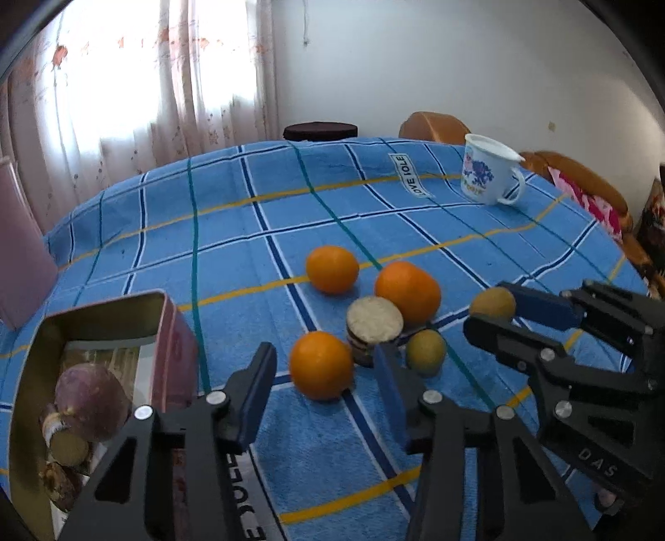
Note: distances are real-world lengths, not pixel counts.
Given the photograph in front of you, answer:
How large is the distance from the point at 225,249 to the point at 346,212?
141 mm

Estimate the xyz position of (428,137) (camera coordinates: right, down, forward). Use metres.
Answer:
(0.552, -0.780, 1.109)

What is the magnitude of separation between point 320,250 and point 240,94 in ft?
6.59

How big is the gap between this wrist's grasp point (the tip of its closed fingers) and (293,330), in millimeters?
43

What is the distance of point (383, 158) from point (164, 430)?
0.39m

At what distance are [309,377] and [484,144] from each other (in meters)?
0.42

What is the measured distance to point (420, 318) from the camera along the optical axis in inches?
6.08

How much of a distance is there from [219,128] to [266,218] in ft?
5.08

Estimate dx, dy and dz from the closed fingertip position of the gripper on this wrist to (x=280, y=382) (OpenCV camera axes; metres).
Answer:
(-0.026, 0.023, 0.010)

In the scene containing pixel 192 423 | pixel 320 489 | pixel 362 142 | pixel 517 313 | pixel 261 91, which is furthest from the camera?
pixel 261 91

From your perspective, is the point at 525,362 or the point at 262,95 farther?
the point at 262,95

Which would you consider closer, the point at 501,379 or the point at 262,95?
the point at 501,379

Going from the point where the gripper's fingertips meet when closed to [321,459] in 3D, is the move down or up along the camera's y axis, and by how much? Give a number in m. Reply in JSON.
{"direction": "down", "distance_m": 0.054}

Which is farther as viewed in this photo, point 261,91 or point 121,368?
point 261,91

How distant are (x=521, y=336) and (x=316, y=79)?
2.56 meters

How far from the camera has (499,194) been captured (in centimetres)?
31.6

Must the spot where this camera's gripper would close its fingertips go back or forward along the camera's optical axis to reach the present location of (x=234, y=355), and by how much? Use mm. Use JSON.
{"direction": "forward", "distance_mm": 22}

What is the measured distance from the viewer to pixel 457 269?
0.691 feet

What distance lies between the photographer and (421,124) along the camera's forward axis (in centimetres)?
117.3

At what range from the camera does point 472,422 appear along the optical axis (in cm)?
6.3

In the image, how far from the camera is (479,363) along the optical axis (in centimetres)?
14.3

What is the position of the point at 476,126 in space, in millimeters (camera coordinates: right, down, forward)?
(1449, -1509, 1760)

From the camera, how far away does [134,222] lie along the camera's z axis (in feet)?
0.87

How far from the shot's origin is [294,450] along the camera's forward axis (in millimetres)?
110

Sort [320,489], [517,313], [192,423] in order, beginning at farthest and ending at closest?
[517,313] > [320,489] > [192,423]

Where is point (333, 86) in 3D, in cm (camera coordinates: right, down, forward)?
(8.2, -181.3, 181.3)

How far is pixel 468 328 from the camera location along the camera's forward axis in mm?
112
